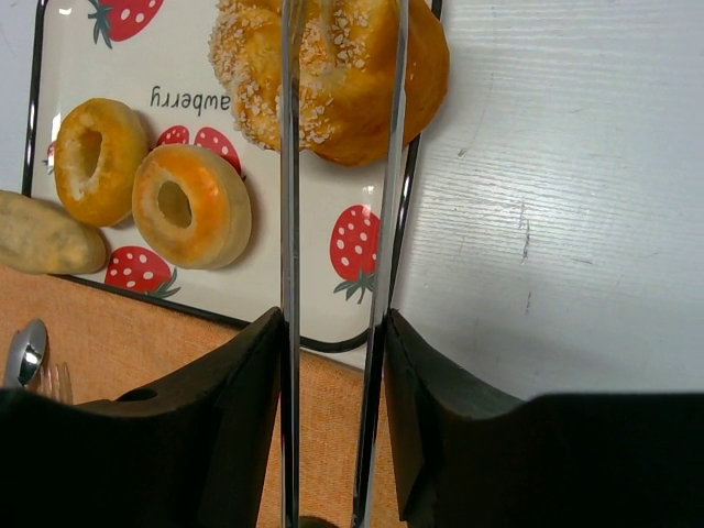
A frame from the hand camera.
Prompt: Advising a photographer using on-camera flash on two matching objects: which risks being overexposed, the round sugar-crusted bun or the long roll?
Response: the round sugar-crusted bun

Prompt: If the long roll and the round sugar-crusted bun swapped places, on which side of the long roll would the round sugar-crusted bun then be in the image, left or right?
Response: left

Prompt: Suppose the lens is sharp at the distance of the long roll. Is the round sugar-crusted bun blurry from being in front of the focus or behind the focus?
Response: in front of the focus

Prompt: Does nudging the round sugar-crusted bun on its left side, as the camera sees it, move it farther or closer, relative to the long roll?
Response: farther

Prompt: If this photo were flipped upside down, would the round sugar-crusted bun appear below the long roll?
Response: yes

